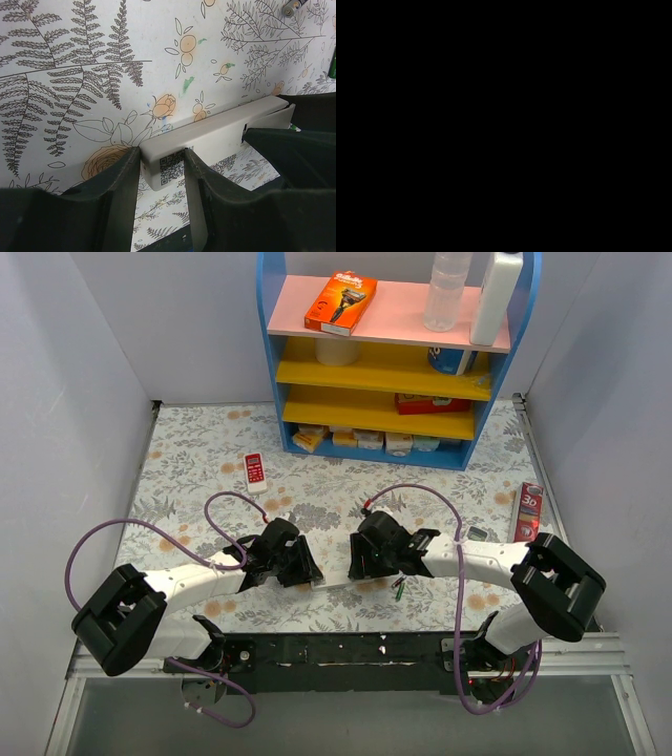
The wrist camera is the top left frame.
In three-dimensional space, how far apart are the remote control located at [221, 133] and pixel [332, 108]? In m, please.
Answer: About 0.106 m
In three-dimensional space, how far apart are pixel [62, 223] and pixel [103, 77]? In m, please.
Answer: About 0.088 m
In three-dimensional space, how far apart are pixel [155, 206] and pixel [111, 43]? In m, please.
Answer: About 0.144 m
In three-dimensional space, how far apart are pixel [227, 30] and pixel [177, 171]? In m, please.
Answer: About 0.108 m
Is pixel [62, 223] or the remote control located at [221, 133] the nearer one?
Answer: Pixel [62, 223]
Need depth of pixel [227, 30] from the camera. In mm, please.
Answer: About 148 mm
